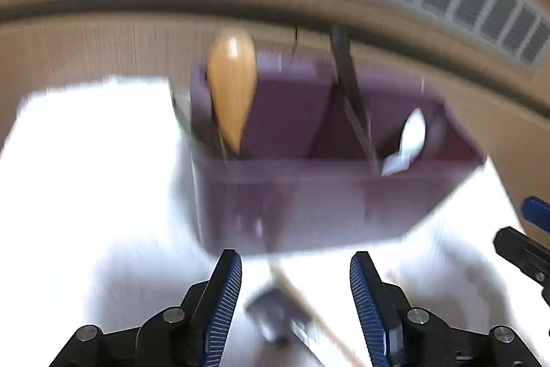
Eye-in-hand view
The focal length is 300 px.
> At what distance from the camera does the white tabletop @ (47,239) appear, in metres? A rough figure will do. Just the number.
0.17
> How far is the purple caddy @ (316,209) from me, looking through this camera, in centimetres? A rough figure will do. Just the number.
16
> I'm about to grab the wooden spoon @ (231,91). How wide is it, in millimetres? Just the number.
23
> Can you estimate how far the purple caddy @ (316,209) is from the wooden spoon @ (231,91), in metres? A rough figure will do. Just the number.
0.08
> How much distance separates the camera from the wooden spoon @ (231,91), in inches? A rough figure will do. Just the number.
6
